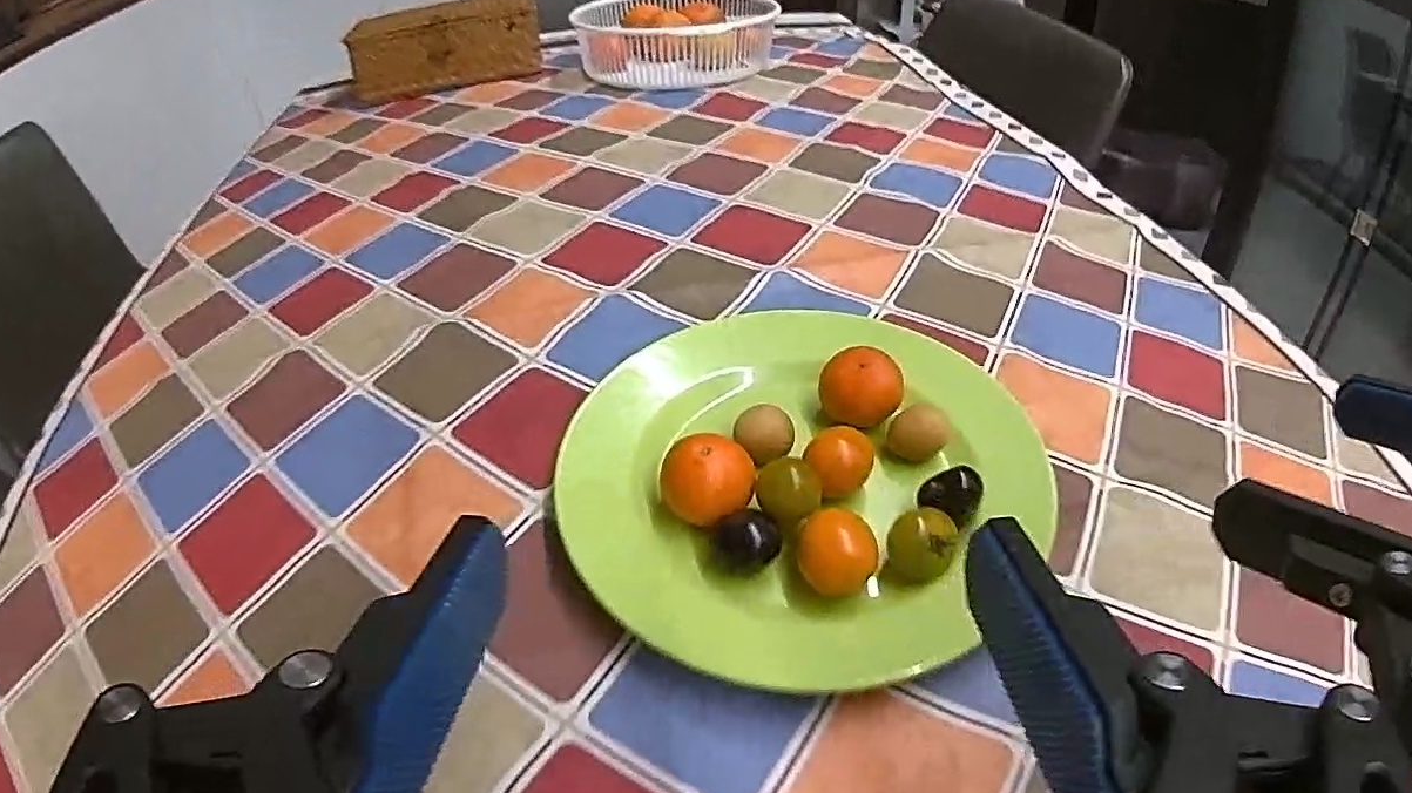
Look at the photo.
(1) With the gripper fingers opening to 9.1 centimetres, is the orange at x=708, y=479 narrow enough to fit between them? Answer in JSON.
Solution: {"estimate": true}
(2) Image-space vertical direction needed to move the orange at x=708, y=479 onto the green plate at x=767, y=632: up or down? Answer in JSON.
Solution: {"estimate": "down"}
